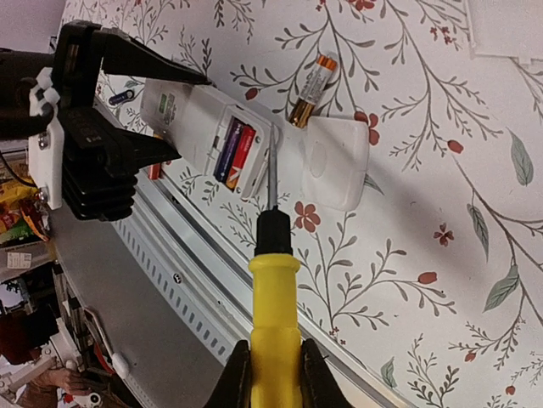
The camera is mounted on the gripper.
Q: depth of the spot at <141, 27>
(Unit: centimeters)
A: 23.7
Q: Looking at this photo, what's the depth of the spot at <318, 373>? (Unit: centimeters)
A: 6.7
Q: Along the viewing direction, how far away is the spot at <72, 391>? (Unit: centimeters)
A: 61.9
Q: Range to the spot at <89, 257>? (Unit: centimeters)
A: 41.7
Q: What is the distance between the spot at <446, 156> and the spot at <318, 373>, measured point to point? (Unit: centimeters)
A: 11.4
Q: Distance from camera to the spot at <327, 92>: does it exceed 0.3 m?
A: no
